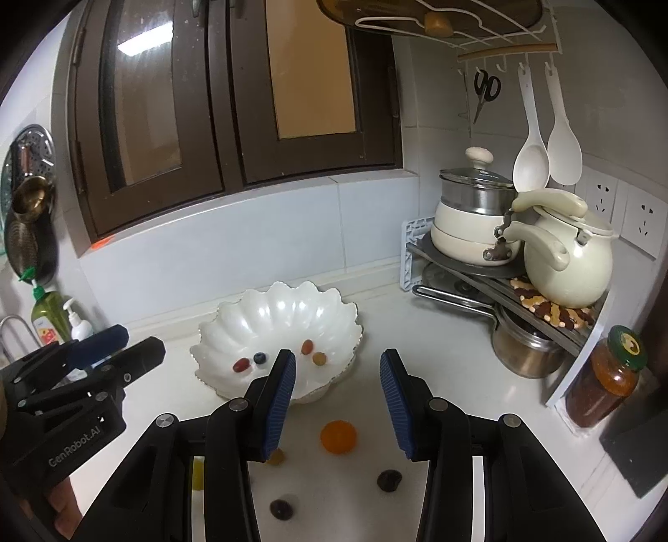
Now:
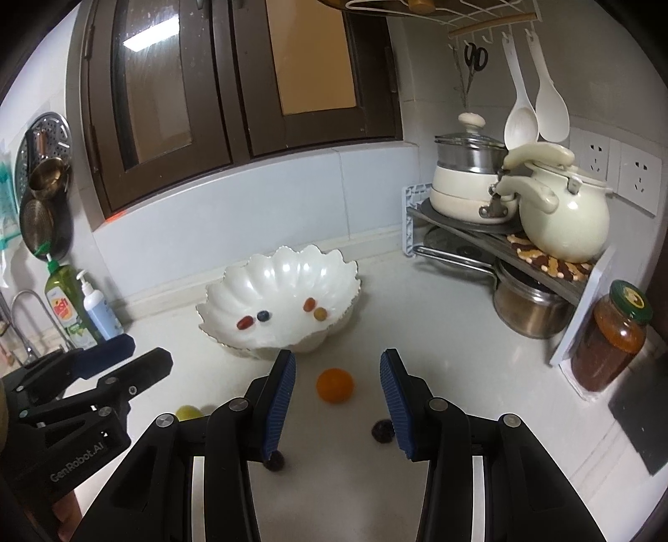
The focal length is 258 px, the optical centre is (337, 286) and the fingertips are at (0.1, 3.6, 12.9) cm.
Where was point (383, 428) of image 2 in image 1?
[388, 477]
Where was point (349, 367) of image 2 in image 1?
[351, 417]
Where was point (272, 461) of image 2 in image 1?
[280, 511]
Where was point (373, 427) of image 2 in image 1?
[378, 477]
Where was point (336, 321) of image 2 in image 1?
[338, 372]
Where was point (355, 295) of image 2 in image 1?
[357, 343]
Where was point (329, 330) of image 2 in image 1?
[331, 383]
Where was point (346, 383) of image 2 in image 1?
[349, 435]
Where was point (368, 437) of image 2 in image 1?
[374, 487]
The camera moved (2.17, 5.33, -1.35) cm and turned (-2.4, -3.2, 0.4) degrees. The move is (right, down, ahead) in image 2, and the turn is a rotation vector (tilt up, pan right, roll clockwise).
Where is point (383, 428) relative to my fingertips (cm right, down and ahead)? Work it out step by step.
Match in image 1: (388, 477)
Lens distortion: too large to triangulate
Estimated depth ≈ 24.4 cm
Right of the camera ≈ 4.9 cm
Down from the camera ≈ 15.3 cm
Offset = (right, down, depth) - fingertips = (4.9, 15.3, 24.4) - (0.1, 3.6, 12.9) = (4.8, 11.7, 11.5) cm
Between the fingers? no
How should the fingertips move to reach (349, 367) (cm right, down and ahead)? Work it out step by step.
Match in image 1: (351, 417)
Lens distortion: too large to triangulate
Estimated depth ≈ 34.6 cm
Right of the camera ≈ 1.6 cm
Down from the camera ≈ 11.3 cm
Offset = (right, down, depth) - fingertips = (1.6, 11.3, 34.6) - (0.1, 3.6, 12.9) = (1.5, 7.7, 21.7) cm
Between the fingers? no
